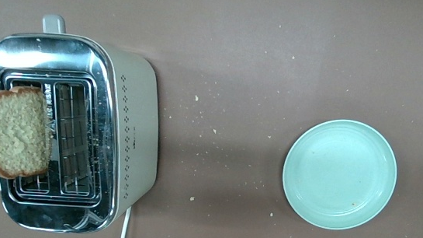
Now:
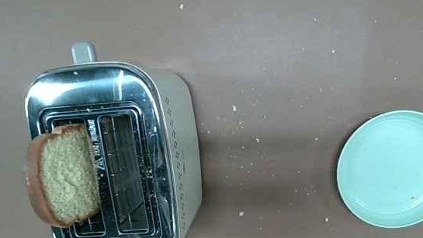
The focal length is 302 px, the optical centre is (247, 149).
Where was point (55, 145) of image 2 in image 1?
[9, 101]
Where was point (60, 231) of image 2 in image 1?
[6, 183]
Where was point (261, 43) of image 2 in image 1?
[228, 42]
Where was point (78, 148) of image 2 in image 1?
[33, 109]
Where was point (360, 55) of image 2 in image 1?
[317, 65]
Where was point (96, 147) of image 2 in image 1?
[50, 110]
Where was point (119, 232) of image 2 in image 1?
[62, 192]
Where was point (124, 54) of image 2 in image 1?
[99, 34]
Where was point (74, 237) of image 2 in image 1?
[18, 192]
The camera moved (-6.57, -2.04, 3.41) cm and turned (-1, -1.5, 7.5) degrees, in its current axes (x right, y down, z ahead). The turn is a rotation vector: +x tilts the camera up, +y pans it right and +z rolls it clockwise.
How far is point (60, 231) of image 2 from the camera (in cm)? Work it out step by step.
Match in image 1: (6, 183)
Lens distortion: small
Without the rotation = (6, 183) rotated by (1, 1.5, -7.5) degrees = (25, 207)
Disparity in x = 25 - 60 = -35 px
Pixels from centre = 25 - 247 = -222 px
Depth = (focal length · move right - pixels from centre · move ahead) / disparity = (302 · (-6.57) - (-222) · 3.41) / (-35) = (-1984.14 - (-757.02)) / (-35) = -1227.12 / (-35) = 35.1 cm
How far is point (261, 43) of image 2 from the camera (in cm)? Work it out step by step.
Match in image 1: (228, 42)
Lens distortion: small
Without the rotation = (228, 42) rotated by (1, 1.5, -7.5) degrees = (222, 39)
Disparity in x = 222 - 261 = -39 px
Pixels from centre = 222 - 247 = -25 px
Depth = (focal length · move right - pixels from centre · move ahead) / disparity = (302 · (-6.57) - (-25) · 3.41) / (-39) = (-1984.14 - (-85.25)) / (-39) = -1898.89 / (-39) = 48.7 cm
